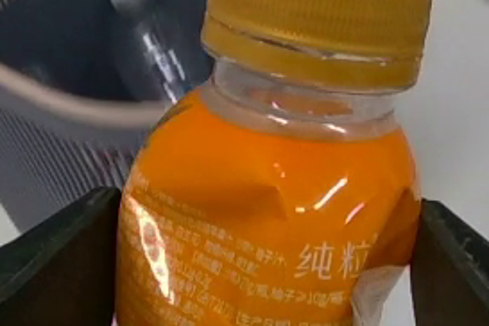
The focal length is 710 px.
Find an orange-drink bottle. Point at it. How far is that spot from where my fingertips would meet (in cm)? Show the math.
Where the fingertips would meet: pixel (265, 214), depth ≈ 14.9 cm
Orange-drink bottle: pixel (271, 201), depth ≈ 11.6 cm
Ahead = object depth - fingertip depth = 11.6 - 14.9 = -3.3 cm
Right of the fingertips ≈ 0.2 cm
Down from the fingertips ≈ -0.6 cm
Straight-line distance = √(ahead² + right² + down²) = √((-3.3)² + 0.2² + (-0.6)²) = 3.4 cm
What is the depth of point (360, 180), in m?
0.12
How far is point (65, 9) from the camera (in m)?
0.51
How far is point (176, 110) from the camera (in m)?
0.13
